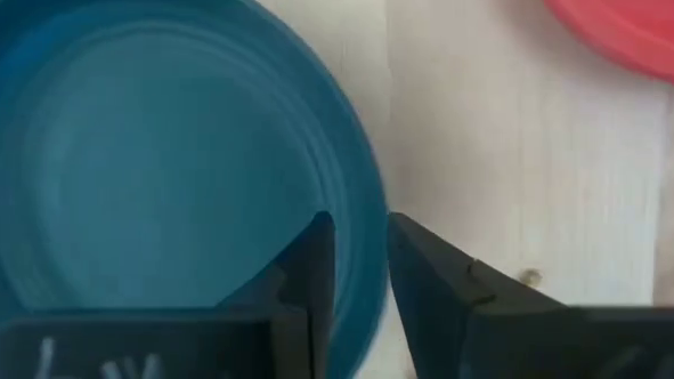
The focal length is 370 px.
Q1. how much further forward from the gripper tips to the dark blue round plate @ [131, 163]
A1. About 4.8 centimetres.

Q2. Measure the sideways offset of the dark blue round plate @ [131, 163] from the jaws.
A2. 8.9 centimetres left to line up with the dark blue round plate @ [131, 163].

